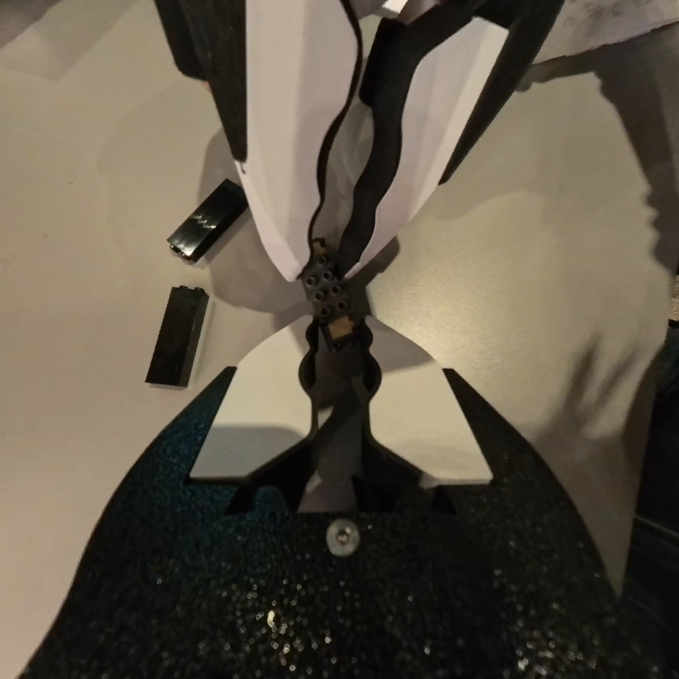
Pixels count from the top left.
> The desk located at (92, 128) or point (530, 45): which one is nearer the camera?
A: the desk located at (92, 128) B: point (530, 45)
B
> Point (49, 201) or point (281, 140): which one is nearer the camera?
A: point (49, 201) B: point (281, 140)
B
> Point (667, 620) or point (134, 112): which one is nearer the camera?
A: point (134, 112) B: point (667, 620)
B
> Point (390, 30) or point (552, 375): which one is nearer the camera?
A: point (390, 30) B: point (552, 375)
A
> What's the 3D distance the desk located at (92, 128) to point (281, 140)?
A: 25.9 centimeters B: 18.5 centimeters C: 9.3 centimeters D: 13.1 centimeters
B
